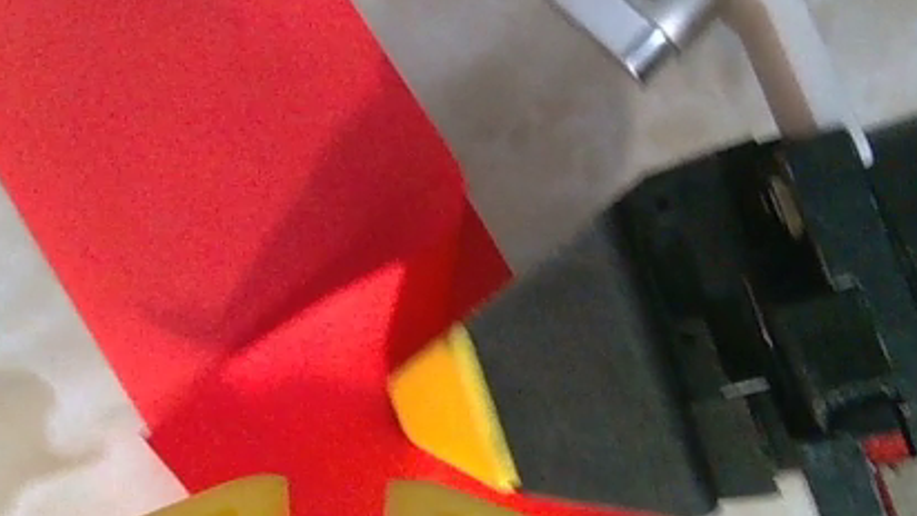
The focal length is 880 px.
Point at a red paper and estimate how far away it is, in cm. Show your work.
Position in the image: (239, 194)
Opposite edges: (123, 384), (462, 188)
Span in pixels = √((462 − 123)² + (384 − 188)²) = 392 px
Actual span ≈ 9.6 cm
Distance = focal length × actual span / span in pixels = 880 × 9.6 / 392 = 21.6 cm
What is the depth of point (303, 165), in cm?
21.4
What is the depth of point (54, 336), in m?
0.186
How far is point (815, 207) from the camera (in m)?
0.128
